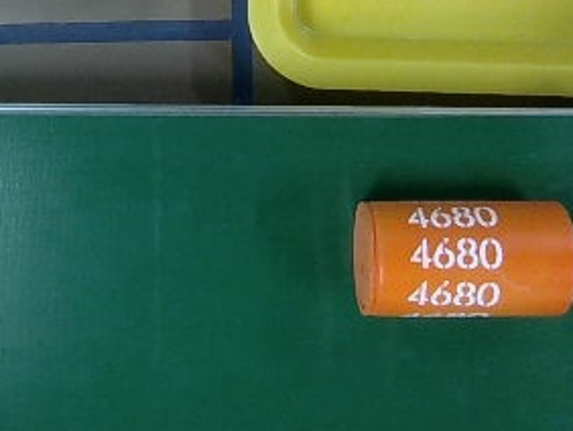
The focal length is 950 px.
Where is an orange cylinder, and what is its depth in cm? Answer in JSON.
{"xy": [456, 259], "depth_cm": 37.2}
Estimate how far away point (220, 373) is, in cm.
40.7
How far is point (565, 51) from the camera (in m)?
0.453
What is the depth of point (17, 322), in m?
0.405
